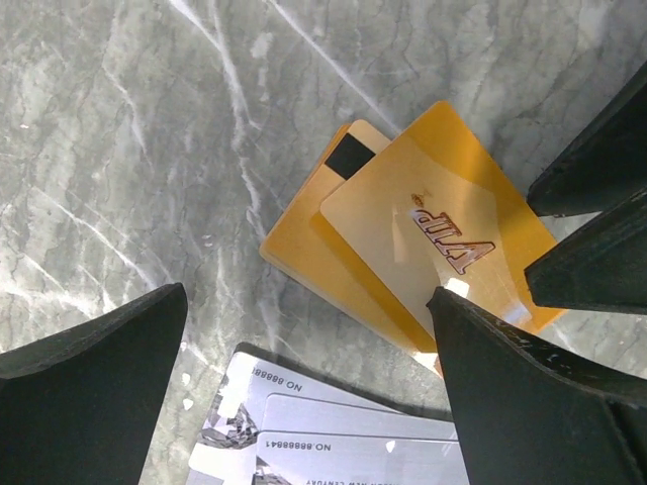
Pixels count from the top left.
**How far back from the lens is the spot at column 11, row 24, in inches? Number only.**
5.4

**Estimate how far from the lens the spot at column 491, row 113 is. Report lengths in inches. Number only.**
5.7

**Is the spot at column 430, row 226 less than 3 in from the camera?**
no

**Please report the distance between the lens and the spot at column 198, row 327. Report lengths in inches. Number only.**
6.3

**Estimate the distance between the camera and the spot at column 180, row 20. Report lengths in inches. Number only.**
5.4

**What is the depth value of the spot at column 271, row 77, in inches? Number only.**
5.6

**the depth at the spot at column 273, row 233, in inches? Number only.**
5.9

